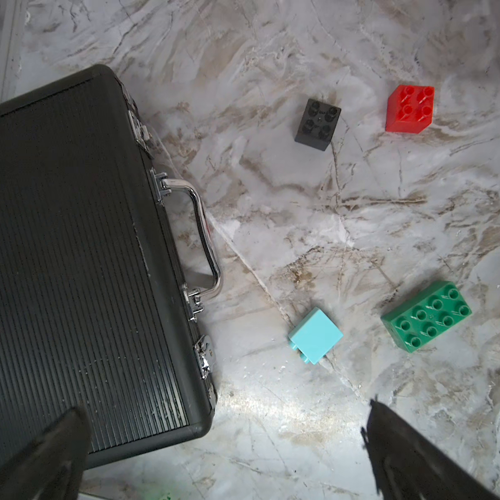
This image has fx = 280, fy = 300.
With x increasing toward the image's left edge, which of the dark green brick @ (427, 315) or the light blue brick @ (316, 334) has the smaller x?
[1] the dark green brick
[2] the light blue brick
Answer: 1
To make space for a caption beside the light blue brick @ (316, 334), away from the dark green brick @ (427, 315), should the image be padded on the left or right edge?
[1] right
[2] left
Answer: 2
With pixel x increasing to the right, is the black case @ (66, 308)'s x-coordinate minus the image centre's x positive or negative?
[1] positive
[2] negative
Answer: 2
